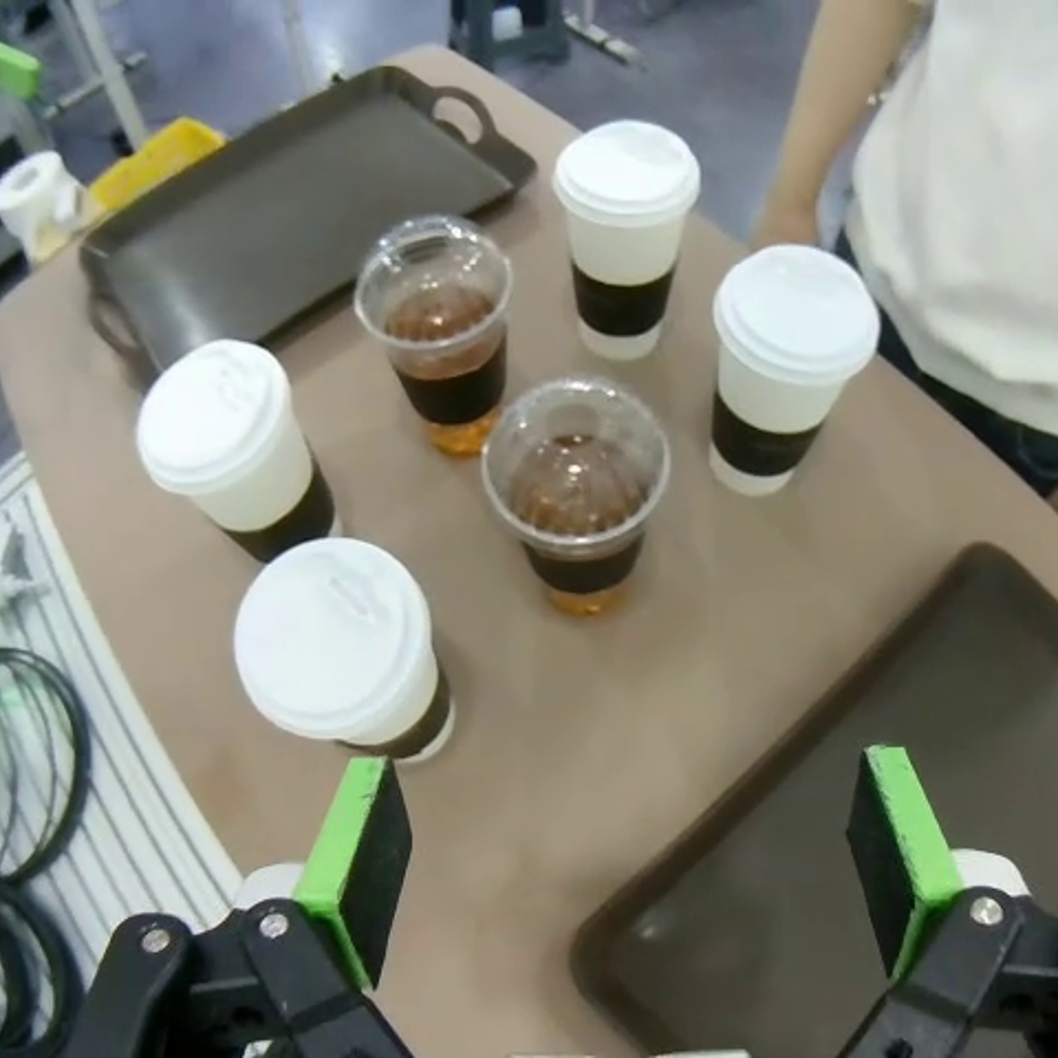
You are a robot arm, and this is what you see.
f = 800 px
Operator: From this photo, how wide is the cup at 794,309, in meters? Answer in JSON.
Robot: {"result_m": 0.08}
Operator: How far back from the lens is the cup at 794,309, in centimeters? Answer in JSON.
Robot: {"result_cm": 40}
